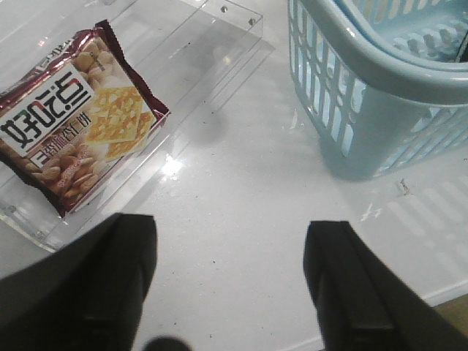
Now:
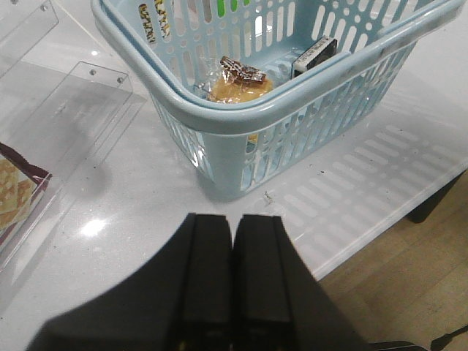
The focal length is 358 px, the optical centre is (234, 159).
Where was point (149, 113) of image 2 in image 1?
[276, 64]
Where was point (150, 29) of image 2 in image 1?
out of view
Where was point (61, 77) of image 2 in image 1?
[191, 10]
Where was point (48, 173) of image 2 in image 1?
[168, 110]
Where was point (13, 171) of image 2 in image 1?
[138, 100]
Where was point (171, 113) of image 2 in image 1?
[347, 64]
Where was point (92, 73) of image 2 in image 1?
[223, 10]
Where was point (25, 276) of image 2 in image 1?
[133, 208]
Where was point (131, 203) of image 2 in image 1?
[245, 159]
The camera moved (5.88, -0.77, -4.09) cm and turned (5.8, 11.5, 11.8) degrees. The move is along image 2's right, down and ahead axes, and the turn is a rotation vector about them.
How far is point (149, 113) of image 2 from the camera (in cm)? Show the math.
Same point in image 1: (276, 64)
Lens distortion: small
Without the rotation = (276, 64) rotated by (-5.8, -11.5, -11.8) degrees = (188, 103)
Shift in x = 188 − 149 = 39 px
Pixels from centre = 188 − 234 = -46 px
Depth = (focal length × move right − pixels from centre × move ahead) / shift = (358 × 5.88 − (-46) × (-4.09)) / 39 = (2105.04 − 188.14) / 39 = 1916.9 / 39 = 49.2 cm
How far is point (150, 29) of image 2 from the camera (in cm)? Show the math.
Same point in image 1: out of view, so can't triangulate
Estimated depth ≈ 39.5 cm
